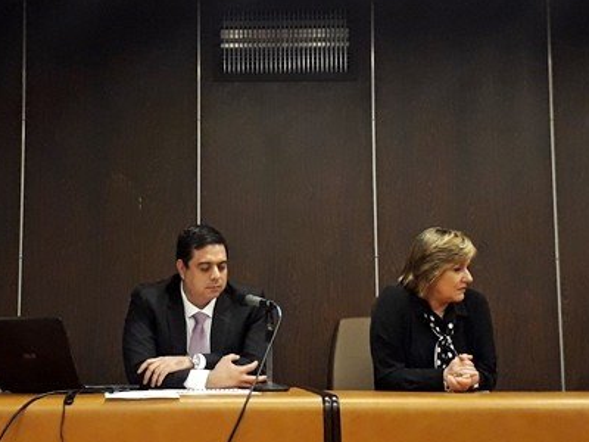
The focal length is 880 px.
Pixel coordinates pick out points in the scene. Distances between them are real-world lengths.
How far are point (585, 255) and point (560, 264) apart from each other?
0.12 metres

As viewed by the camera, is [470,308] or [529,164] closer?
[470,308]

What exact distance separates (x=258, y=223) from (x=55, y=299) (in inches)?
39.3

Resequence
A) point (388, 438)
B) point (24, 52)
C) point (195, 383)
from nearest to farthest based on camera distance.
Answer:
point (388, 438) < point (195, 383) < point (24, 52)

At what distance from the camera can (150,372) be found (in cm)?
262

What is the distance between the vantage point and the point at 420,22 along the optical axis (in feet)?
14.0

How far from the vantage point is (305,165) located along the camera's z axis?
413 cm

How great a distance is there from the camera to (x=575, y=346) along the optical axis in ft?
13.7

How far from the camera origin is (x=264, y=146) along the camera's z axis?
4.12m

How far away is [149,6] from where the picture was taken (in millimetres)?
4100

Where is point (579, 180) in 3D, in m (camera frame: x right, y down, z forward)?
(1.31, -0.18, 4.27)

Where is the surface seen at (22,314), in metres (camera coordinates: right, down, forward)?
(-1.22, 0.42, 3.86)

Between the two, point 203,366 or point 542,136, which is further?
point 542,136

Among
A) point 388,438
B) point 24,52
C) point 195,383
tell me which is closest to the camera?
point 388,438

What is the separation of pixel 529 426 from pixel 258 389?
0.68 metres

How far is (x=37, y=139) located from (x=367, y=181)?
1541mm

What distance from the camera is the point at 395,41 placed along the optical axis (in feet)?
13.9

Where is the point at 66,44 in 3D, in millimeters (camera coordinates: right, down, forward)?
(-1058, -821, 4042)

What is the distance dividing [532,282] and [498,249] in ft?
0.70

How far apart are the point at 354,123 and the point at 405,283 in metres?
1.45

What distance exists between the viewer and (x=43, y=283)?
391cm

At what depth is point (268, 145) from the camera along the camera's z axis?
4.13 m
